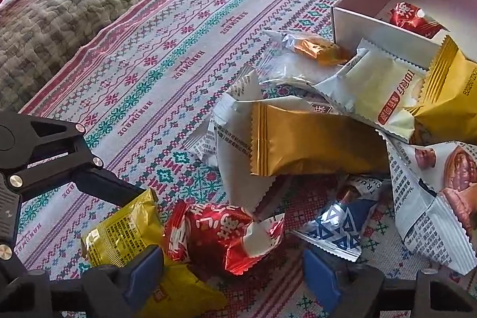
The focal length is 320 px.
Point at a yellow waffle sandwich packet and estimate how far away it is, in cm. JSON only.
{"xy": [466, 102], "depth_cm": 12.3}
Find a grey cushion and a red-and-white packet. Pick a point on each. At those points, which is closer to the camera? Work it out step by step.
Grey cushion: at (38, 34), depth ≈ 37.1 cm
Red-and-white packet: at (206, 235), depth ≈ 16.4 cm
Compare the depths: 16.4 < 37.1
Closer: red-and-white packet
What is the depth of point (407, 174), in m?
0.137
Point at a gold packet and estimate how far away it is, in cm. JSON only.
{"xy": [290, 141], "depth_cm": 16.7}
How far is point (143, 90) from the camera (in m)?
0.287
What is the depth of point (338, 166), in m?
0.165
